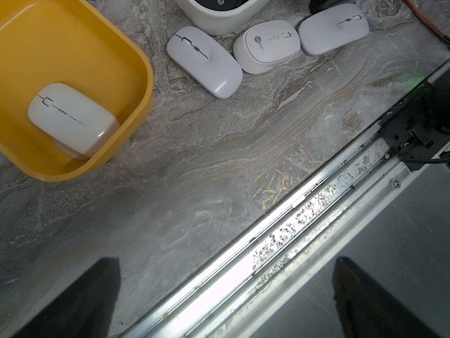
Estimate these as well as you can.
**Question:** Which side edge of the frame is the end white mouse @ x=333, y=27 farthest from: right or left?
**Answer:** left

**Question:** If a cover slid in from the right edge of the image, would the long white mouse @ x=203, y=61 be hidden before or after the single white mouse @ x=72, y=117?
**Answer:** before

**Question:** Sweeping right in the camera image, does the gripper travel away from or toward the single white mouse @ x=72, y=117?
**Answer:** away from

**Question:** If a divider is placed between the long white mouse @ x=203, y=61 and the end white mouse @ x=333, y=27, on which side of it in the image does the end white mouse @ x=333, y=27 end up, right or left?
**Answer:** right

